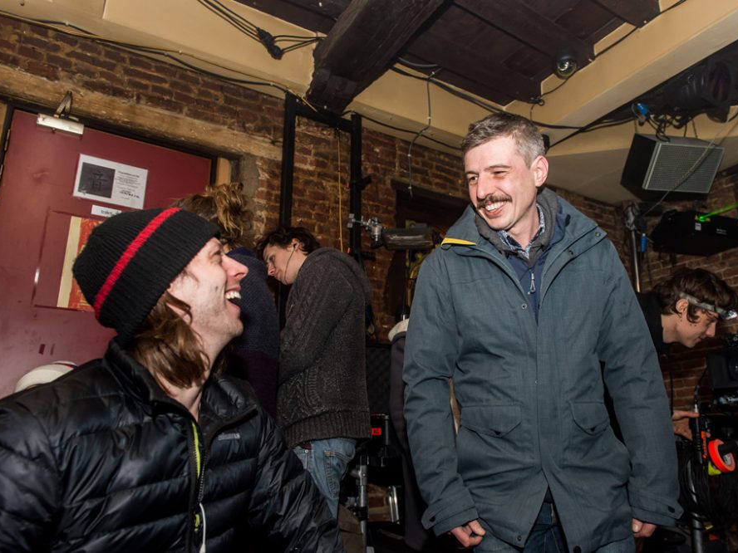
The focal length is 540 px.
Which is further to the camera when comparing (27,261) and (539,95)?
(539,95)

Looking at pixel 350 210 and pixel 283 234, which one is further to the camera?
pixel 350 210

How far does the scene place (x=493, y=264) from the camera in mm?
1770

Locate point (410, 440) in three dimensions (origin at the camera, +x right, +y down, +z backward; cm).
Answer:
(13, 51, -167)

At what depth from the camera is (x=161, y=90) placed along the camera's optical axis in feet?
13.0

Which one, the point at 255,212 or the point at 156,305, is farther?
the point at 255,212

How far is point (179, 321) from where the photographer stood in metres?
1.36

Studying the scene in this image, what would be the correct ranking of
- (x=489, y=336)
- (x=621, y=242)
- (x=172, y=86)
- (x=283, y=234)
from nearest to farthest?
(x=489, y=336)
(x=283, y=234)
(x=172, y=86)
(x=621, y=242)

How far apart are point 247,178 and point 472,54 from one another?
2212mm

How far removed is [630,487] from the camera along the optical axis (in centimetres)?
157

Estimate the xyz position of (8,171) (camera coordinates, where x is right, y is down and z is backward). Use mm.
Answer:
(-2285, -667, -3418)

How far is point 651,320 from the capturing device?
9.33 ft

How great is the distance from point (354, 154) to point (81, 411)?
382cm

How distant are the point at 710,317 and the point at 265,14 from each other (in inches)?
152

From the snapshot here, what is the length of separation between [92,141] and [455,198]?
10.5 ft

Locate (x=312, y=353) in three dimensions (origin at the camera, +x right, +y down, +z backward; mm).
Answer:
(-256, 345, -2410)

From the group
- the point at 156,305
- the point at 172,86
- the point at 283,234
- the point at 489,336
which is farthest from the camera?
the point at 172,86

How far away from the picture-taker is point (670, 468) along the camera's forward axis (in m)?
1.57

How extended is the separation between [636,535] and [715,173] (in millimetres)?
4752

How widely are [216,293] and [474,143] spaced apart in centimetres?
107

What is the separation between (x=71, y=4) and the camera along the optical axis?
3471 mm

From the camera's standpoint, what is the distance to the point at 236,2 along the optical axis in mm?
4151

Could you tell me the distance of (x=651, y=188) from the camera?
17.0ft
